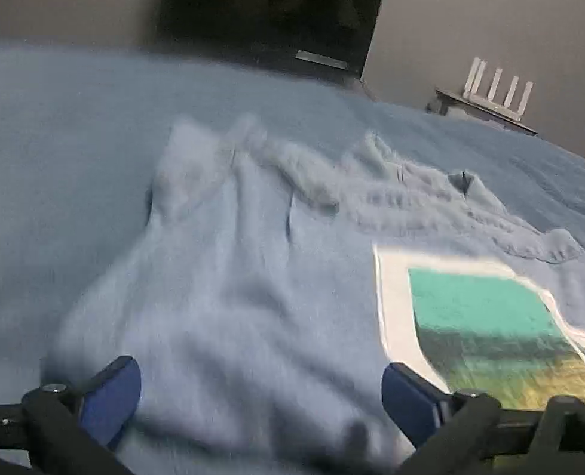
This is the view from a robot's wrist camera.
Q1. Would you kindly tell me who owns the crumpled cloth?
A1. I can't tell from the photo.

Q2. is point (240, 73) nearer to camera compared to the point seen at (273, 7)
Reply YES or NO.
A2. YES.

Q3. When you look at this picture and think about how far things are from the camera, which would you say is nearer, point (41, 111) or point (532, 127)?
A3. Point (41, 111).

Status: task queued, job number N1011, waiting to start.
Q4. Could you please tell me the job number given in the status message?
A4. The job number is N1011.

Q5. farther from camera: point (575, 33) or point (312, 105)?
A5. Point (575, 33).

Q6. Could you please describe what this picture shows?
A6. A crumpled blue-grey cloth with a white-bordered, colourful printed panel lies on a bluish surface, with two dark gripper fingertips in the foreground and a white slatted object in the background.

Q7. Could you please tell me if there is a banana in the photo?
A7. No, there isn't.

